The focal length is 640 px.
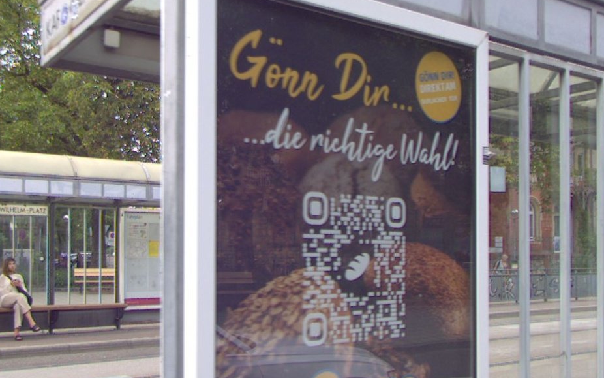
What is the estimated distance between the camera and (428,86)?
2.51 meters

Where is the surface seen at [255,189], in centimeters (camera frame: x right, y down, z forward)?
(-15, 0, 197)

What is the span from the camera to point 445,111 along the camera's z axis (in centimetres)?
256

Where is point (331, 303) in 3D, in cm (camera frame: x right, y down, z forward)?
(9, 36, 214)

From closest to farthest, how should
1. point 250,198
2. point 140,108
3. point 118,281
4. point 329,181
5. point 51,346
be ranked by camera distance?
point 140,108 < point 250,198 < point 329,181 < point 51,346 < point 118,281

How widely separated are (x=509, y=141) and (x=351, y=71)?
920 millimetres

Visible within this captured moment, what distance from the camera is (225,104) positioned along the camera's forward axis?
1881mm

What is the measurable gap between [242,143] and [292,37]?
0.38 m

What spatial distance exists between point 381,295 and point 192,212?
892 millimetres

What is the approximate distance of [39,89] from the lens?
82.6 feet

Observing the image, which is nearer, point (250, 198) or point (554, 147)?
point (250, 198)

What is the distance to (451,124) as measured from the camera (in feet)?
8.23

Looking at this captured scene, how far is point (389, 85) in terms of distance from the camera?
234 cm

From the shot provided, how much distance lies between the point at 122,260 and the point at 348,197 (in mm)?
10197

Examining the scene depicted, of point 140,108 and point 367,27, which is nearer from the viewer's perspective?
point 140,108

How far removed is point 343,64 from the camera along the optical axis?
221cm

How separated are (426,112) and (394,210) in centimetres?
35

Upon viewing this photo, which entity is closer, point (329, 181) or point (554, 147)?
point (329, 181)

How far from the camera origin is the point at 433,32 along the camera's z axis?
2.50m

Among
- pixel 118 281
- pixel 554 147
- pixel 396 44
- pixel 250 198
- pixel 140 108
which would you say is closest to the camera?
pixel 140 108

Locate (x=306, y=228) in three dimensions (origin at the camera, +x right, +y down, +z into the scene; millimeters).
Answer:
(9, 125, 2125)

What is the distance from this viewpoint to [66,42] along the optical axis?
9.68ft

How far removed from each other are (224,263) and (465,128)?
3.76 feet
